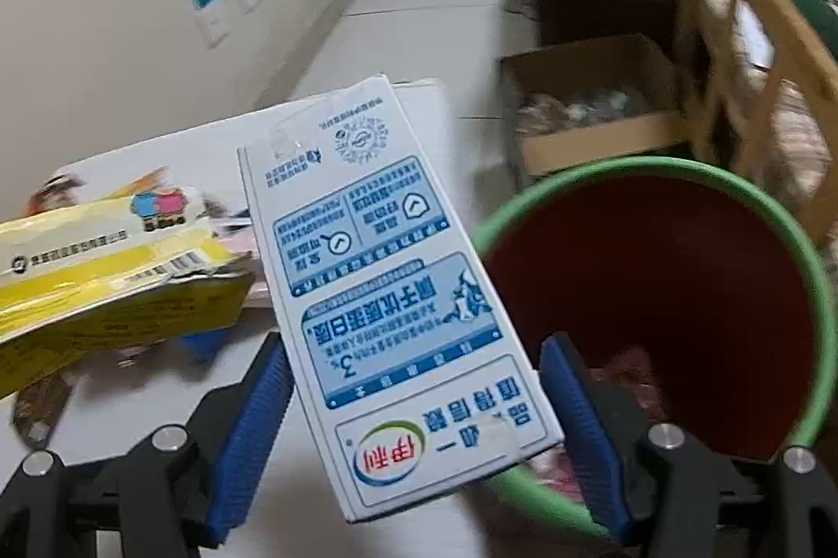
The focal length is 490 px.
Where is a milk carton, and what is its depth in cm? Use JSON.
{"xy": [391, 292], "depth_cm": 10.9}
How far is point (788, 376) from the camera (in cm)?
23.1
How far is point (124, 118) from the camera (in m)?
0.798
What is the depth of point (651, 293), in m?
0.377
